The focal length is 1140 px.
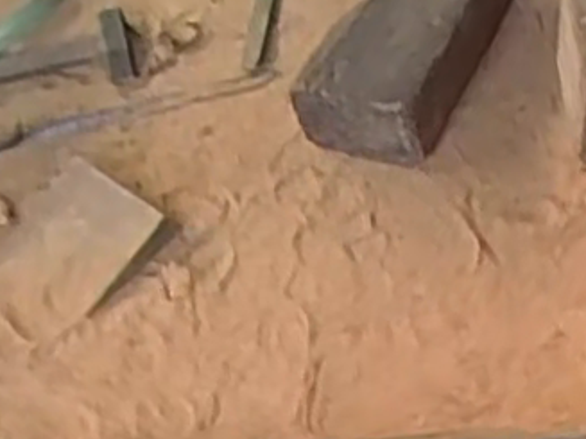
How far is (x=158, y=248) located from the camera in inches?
61.26

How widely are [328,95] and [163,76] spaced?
0.33 meters

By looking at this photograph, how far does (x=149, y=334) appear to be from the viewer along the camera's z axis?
1.50m

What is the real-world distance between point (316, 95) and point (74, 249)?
14.96 inches

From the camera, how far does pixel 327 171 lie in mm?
1613

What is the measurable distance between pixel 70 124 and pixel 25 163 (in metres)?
0.09

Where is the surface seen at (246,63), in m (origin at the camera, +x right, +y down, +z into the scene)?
(-0.071, -0.237, 1.733)

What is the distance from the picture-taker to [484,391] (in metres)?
1.36

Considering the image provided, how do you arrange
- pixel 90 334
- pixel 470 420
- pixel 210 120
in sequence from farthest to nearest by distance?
1. pixel 210 120
2. pixel 90 334
3. pixel 470 420

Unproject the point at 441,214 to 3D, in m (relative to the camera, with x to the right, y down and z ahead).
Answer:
(0.199, -0.007, 1.519)

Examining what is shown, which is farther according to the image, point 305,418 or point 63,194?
point 63,194

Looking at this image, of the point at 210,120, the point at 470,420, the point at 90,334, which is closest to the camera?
the point at 470,420

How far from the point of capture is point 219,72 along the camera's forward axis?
5.660 feet

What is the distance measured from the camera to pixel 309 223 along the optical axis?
156.5 cm

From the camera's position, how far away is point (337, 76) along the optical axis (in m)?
1.48

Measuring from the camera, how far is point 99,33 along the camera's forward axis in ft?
5.80

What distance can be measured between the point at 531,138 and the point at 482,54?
14.2cm

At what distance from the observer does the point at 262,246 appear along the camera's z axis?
61.45 inches

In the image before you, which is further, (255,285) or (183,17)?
(183,17)

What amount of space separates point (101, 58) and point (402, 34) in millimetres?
500

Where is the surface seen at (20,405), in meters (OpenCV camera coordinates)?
(-0.343, 0.235, 1.469)

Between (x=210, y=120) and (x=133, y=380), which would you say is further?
(x=210, y=120)

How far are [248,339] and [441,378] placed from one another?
0.862 feet
